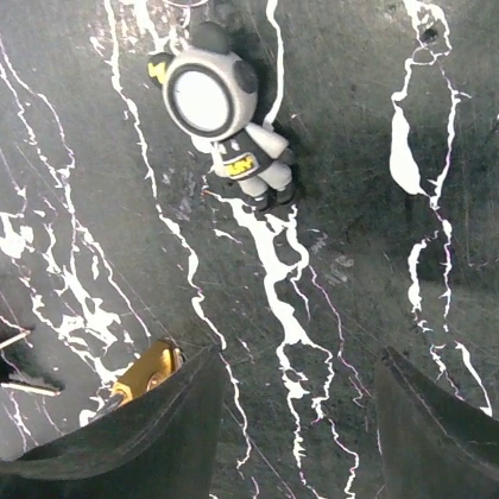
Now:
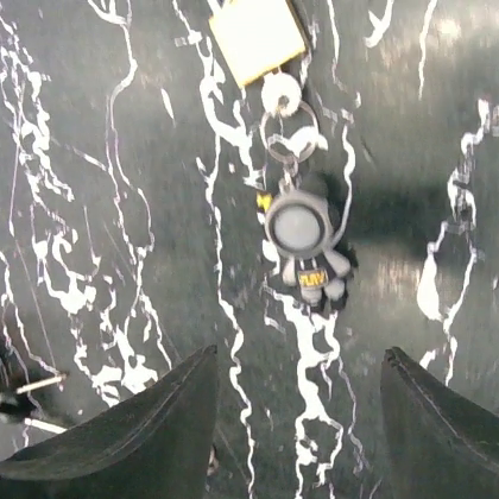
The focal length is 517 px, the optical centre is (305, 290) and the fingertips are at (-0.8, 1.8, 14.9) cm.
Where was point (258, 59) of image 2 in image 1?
out of view
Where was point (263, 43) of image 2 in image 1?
out of view
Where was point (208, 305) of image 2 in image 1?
[150, 225]
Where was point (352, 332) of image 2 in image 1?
[318, 230]
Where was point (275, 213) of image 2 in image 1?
[170, 84]
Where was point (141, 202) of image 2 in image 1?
[47, 109]
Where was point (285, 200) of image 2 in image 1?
[177, 64]
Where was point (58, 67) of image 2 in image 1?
out of view
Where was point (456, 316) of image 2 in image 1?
[445, 186]
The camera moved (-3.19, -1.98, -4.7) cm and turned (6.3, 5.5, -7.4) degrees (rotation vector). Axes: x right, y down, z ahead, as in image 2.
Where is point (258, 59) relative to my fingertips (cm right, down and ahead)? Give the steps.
In image 1: out of view, so can't triangulate
Depth by eye: about 18.8 cm
Right of the camera = (x - centre x) * depth / focal length = (258 - 305) * 18.8 / 517 = -1.7 cm
Down from the camera = (y - centre y) * depth / focal length = (59 - 290) * 18.8 / 517 = -8.4 cm
From the fingertips = (right, down, depth) - fingertips = (-1.7, -8.4, 18.8) - (-0.8, 1.8, 14.9) = (-0.9, -10.2, 3.9) cm
If I closed now, would that point be between the fingertips? no
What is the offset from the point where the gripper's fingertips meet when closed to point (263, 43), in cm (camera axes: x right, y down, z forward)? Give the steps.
In image 1: out of view, so can't triangulate
Depth by eye: about 18.5 cm
Right of the camera = (x - centre x) * depth / focal length = (263 - 305) * 18.5 / 517 = -1.5 cm
Down from the camera = (y - centre y) * depth / focal length = (43 - 290) * 18.5 / 517 = -8.8 cm
From the fingertips = (right, down, depth) - fingertips = (-1.5, -8.8, 18.5) - (-0.8, 1.8, 14.9) = (-0.7, -10.6, 3.6) cm
If I closed now, would that point be between the fingertips? no
